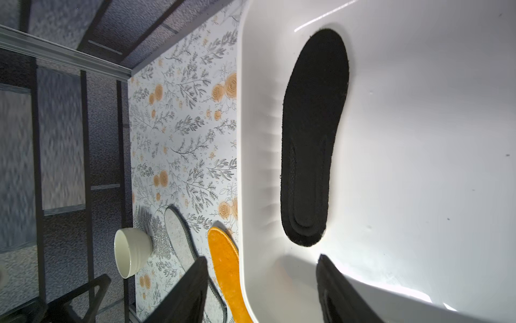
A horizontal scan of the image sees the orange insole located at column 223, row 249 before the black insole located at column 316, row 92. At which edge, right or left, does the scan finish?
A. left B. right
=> B.
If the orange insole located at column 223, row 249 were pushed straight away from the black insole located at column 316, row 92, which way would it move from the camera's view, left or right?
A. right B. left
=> B.
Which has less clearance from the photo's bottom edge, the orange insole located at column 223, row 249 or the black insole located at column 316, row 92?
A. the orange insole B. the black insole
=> A.
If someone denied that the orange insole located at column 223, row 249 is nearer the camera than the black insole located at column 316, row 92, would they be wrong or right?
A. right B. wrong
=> A.
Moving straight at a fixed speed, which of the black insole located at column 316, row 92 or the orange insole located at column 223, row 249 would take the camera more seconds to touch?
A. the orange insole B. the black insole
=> A.
